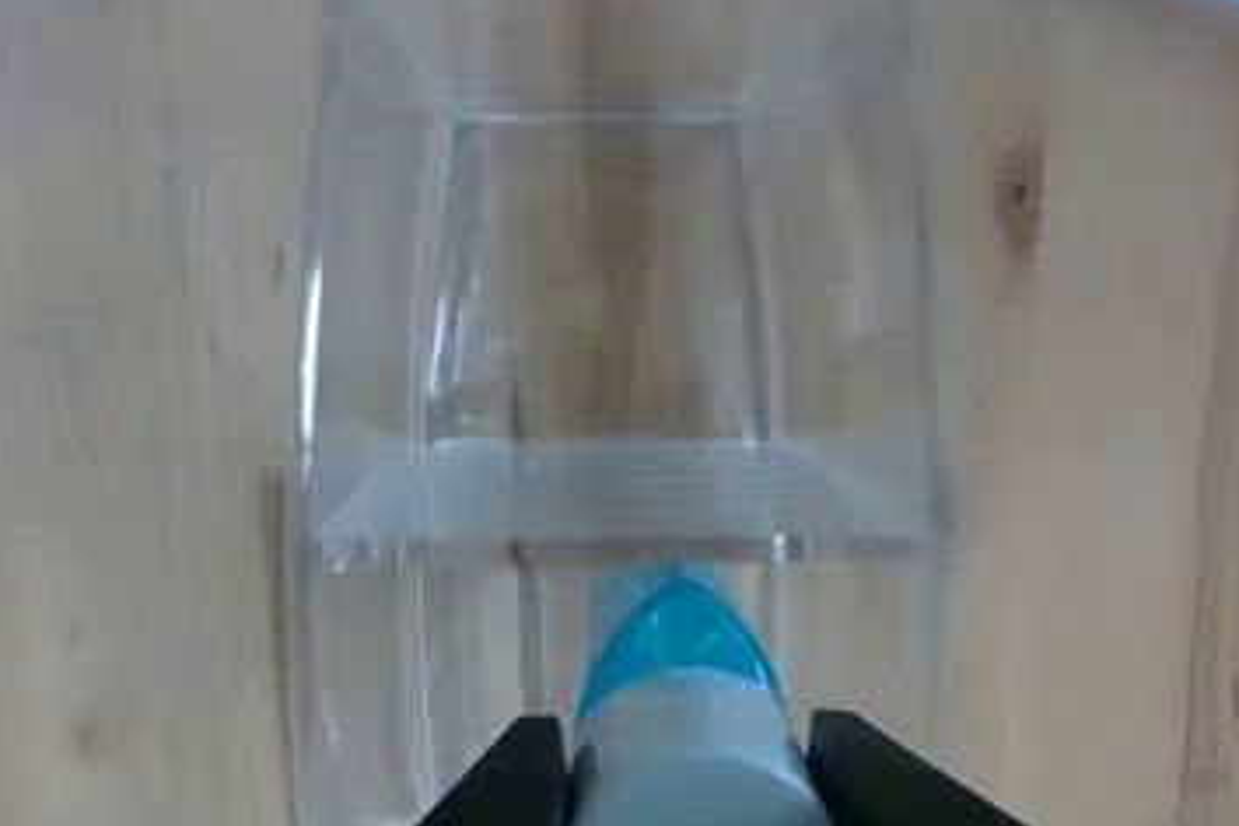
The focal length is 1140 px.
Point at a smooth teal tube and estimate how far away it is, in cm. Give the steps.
Pixel: (680, 764)
Edges: (575, 784), (813, 784)
Apparent span = 813 - 575 = 238 px
True span ≈ 1.9 cm
Distance = focal length * true span / apparent span = 1140 * 1.9 / 238 = 9.1 cm
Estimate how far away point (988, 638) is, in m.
0.205
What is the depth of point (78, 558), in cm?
19.6
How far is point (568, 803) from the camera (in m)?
0.090
